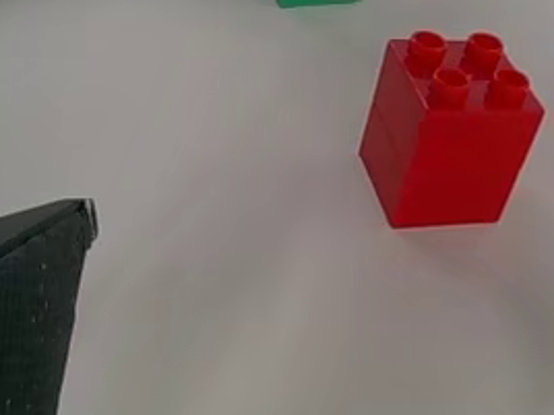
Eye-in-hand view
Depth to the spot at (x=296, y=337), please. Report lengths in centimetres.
18.5 cm
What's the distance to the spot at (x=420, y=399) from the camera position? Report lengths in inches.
7.0 in
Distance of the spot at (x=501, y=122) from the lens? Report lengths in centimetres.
19.8 cm
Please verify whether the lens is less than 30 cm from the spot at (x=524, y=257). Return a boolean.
True
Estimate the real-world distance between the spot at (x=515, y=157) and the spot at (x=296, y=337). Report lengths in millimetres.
74 mm
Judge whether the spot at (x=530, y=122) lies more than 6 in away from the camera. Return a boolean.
True
